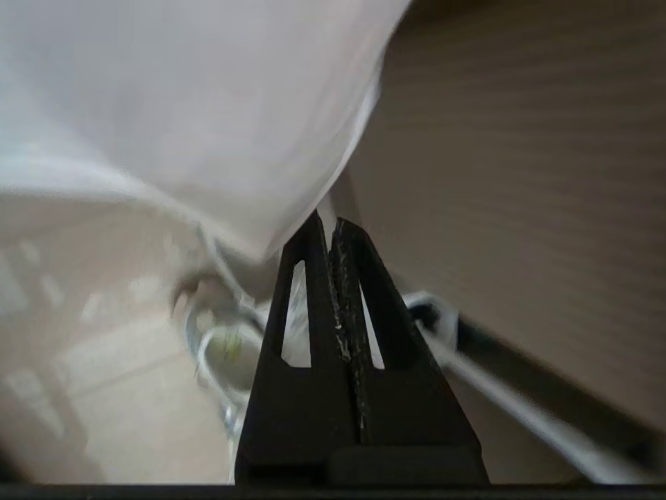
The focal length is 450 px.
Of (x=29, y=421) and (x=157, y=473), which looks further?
(x=157, y=473)

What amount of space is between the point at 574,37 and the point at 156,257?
50.0cm

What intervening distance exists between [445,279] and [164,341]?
15.58 inches

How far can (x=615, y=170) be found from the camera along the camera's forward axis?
0.706ft

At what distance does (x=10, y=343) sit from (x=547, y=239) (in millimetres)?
589

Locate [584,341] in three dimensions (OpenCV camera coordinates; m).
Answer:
(0.146, 0.053, 0.273)

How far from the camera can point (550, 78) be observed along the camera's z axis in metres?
0.230

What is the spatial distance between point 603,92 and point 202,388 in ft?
1.963

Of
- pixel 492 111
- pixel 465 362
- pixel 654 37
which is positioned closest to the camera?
pixel 654 37

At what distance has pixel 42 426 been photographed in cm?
56.3

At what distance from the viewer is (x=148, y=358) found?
1.961 feet

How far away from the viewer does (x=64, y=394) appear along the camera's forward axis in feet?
1.849

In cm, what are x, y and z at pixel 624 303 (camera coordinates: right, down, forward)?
(14.6, 2.7, 23.7)

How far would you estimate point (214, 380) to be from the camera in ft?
1.725

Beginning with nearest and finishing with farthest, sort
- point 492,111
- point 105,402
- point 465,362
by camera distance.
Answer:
point 492,111 < point 465,362 < point 105,402

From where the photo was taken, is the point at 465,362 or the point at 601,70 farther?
the point at 465,362

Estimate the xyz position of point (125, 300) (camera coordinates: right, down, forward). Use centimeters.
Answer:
(-27.1, 6.5, 56.4)

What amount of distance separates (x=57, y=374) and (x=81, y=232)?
0.634 feet

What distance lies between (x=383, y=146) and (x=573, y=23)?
0.728 ft

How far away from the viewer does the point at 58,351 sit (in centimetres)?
54.6

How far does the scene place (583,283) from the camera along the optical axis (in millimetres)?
257

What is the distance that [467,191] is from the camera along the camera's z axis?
32.7 cm

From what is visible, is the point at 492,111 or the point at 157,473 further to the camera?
the point at 157,473
